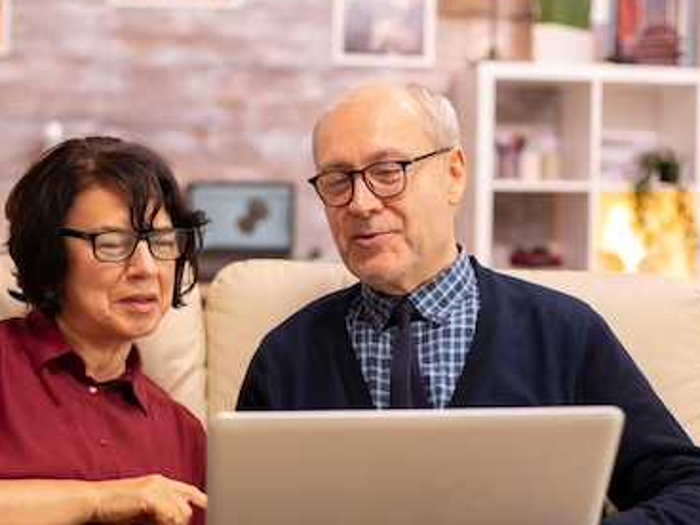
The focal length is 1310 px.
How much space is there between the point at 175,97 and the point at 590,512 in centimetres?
362

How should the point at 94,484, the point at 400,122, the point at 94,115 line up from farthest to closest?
the point at 94,115
the point at 400,122
the point at 94,484

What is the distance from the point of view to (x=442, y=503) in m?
1.31

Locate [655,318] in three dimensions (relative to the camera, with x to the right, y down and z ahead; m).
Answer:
(0.47, 0.09, 2.07)

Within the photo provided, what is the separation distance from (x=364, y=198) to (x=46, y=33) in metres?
3.13

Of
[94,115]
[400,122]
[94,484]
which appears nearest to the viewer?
[94,484]

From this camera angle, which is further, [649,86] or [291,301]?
[649,86]

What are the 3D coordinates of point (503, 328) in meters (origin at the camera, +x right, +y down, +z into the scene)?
(0.21, 0.09, 1.83)

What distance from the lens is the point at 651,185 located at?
467 centimetres

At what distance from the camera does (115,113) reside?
4739 millimetres

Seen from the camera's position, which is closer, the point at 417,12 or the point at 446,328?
the point at 446,328

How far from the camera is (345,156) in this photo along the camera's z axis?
1.89 metres

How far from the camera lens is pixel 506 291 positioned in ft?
6.25

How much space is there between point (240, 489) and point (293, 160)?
358cm

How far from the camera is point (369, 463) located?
1.28 metres

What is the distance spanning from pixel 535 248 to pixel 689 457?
3145 millimetres

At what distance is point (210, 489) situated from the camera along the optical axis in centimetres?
129

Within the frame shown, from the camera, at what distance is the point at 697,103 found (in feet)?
15.0

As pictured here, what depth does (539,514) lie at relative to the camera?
4.42 ft

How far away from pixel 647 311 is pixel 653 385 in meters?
0.12

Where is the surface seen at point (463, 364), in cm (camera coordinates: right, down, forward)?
(16, 14, 184)

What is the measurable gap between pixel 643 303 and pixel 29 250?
950 mm

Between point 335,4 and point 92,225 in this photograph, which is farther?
point 335,4
